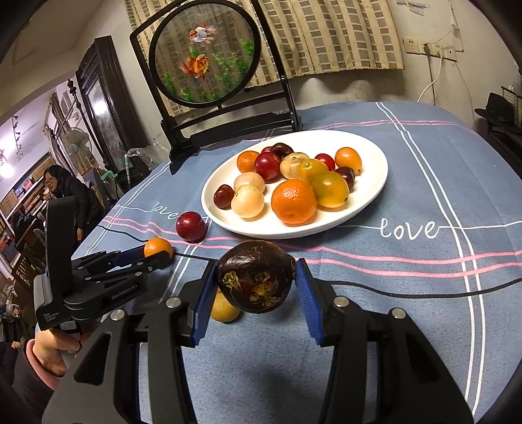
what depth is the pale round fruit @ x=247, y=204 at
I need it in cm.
roughly 22.3 cm
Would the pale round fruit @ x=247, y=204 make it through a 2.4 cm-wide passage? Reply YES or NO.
NO
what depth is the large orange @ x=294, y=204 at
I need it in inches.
roughly 7.4 in
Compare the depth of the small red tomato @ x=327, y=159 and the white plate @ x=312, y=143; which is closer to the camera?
the small red tomato
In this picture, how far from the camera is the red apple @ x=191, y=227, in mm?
roughly 240 mm
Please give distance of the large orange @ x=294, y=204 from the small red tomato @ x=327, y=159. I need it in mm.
roughly 104 mm
